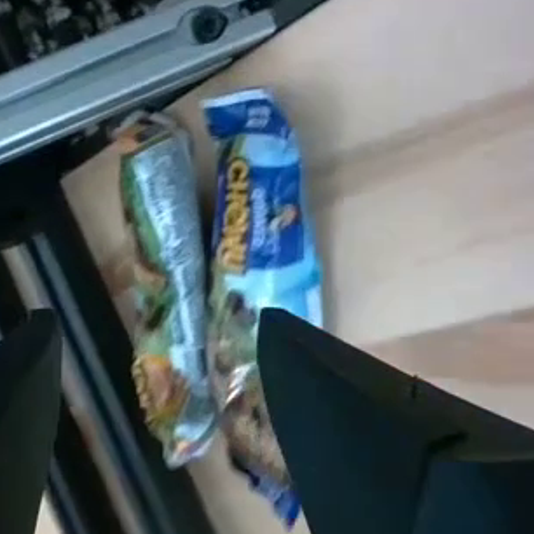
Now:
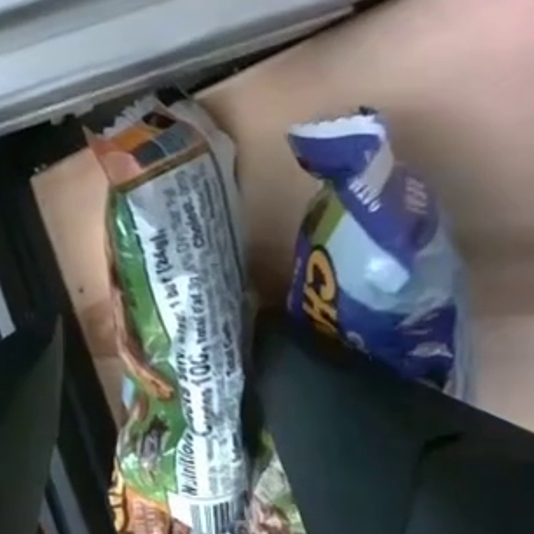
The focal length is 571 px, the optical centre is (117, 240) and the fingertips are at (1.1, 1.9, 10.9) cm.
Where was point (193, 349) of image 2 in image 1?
[174, 244]
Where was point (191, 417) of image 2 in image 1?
[177, 289]
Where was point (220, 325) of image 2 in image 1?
[187, 230]
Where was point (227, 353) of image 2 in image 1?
[193, 247]
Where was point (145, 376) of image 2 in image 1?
[149, 279]
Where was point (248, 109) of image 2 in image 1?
[191, 114]
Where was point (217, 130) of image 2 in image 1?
[178, 127]
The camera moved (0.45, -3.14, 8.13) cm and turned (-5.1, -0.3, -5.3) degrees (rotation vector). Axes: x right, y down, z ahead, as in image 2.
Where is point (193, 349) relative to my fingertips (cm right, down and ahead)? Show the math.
Match in image 1: (174, 244)
Lens distortion: small
With the camera's turn undone = (174, 244) rotated by (5.1, 0.3, 5.3) degrees = (179, 199)
Parallax in y = 199 - 349 = -150 px
Pixels from centre = 199 - 240 = -41 px
Depth = (focal length × move down - pixels from centre × move ahead) / parallax = (571 × (-3.14) - (-41) × 8.13) / (-150) = (-1792.94 - (-333.33)) / (-150) = -1459.61 / (-150) = 9.7 cm
Right of the camera = (x - centre x) × depth / focal length = (193 - 117) × 9.7 / 571 = 1.3 cm
Down from the camera = (y - centre y) × depth / focal length = (349 - 240) × 9.7 / 571 = 1.9 cm
Offset = (right, down, depth) - fingertips = (1.3, 1.9, 9.7) - (1.1, 1.9, 10.9) = (0.2, 0.0, -1.2) cm
If I closed now, would that point be between the fingertips? yes
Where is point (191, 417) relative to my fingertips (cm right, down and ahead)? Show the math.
Match in image 1: (177, 289)
Lens distortion: small
With the camera's turn undone = (177, 289) rotated by (5.1, 0.3, 5.3) degrees = (177, 244)
Parallax in y = 244 - 417 = -173 px
Pixels from centre = 244 - 240 = 4 px
Depth = (focal length × move down - pixels from centre × move ahead) / parallax = (571 × (-3.14) - 4 × 8.13) / (-173) = (-1792.94 - 32.52) / (-173) = -1825.46 / (-173) = 10.6 cm
Right of the camera = (x - centre x) × depth / focal length = (191 - 117) × 10.6 / 571 = 1.4 cm
Down from the camera = (y - centre y) × depth / focal length = (417 - 240) × 10.6 / 571 = 3.3 cm
Offset = (right, down, depth) - fingertips = (1.4, 3.3, 10.6) - (1.1, 1.9, 10.9) = (0.3, 1.4, -0.3) cm
If I closed now, would that point be between the fingertips? maybe
